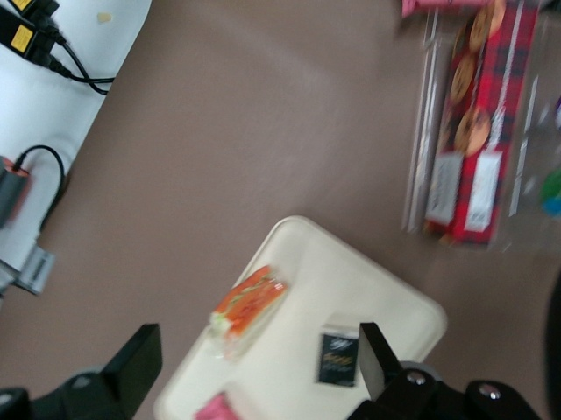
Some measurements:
| estimated depth of the point at (253,112) | 454mm |
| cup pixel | not visible |
| 3D dist the point at (547,187) to the point at (495,377) | 275mm |
| the point at (223,122) distance from the tray located at (351,280) | 277mm |
